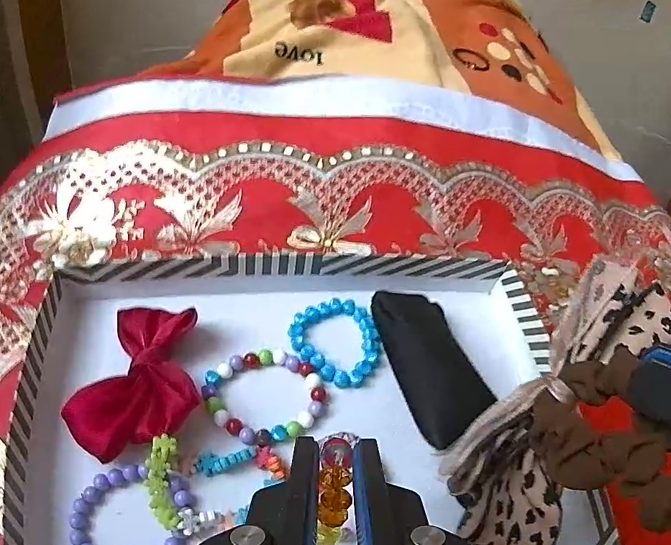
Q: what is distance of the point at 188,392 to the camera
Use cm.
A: ~21.7 cm.
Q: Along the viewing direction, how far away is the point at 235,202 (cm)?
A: ~34.6 cm.
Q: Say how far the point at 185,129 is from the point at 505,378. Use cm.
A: ~33.1 cm.
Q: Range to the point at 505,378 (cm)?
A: ~29.0 cm.
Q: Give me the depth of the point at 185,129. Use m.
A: ~0.367 m.
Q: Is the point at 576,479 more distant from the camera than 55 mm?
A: Yes.
